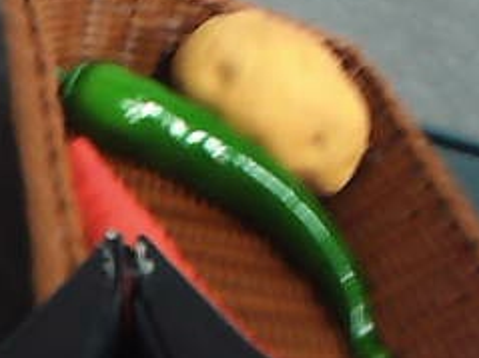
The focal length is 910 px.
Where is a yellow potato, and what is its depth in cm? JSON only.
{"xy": [265, 73], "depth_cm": 37.4}
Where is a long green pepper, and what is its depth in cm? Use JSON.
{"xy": [141, 121], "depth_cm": 35.9}
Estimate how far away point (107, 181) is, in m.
0.31
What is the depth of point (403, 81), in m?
0.61
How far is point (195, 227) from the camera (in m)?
0.36
